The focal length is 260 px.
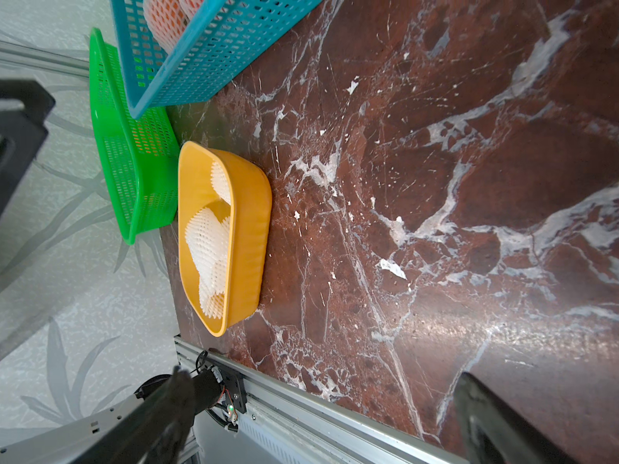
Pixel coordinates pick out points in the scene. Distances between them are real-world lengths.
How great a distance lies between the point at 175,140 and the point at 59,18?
1.249 feet

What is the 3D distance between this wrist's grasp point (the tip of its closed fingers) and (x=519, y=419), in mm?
59

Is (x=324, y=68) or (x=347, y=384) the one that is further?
(x=347, y=384)

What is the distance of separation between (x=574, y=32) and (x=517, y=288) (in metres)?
0.139

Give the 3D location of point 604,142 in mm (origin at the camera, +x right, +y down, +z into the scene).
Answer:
(157, -44, 131)

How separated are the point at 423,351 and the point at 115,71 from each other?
0.665 metres

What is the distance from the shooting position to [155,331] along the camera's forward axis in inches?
30.29

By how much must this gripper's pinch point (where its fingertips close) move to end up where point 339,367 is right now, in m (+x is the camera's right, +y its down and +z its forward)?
(0.030, 0.095, 0.206)

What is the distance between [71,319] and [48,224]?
0.223 metres

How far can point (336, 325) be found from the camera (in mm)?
296

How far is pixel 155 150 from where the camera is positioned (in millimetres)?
494

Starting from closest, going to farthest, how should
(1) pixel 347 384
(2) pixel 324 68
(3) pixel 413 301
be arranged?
1. (3) pixel 413 301
2. (2) pixel 324 68
3. (1) pixel 347 384

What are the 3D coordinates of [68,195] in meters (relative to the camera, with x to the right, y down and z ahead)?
(-0.607, -0.087, 0.689)

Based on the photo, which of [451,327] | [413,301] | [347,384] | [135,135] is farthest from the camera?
[135,135]

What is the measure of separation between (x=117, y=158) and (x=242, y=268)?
1.855 ft

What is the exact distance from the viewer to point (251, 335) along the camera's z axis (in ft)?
1.462

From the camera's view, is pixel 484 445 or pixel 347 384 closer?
pixel 484 445

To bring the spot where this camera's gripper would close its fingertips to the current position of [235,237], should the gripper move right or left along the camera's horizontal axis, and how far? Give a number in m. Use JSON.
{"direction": "left", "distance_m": 0.091}

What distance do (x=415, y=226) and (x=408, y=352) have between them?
0.109m

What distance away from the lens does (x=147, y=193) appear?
1.596 ft

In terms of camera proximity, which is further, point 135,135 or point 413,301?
point 135,135

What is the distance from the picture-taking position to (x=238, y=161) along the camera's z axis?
33.3 cm

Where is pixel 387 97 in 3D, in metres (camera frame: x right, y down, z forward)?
(0.065, -0.105, 0.215)

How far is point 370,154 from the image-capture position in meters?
0.234

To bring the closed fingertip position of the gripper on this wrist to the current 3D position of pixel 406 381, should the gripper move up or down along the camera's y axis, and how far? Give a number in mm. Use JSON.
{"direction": "down", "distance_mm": 79}

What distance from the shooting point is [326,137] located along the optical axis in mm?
268

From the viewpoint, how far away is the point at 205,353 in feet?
1.971
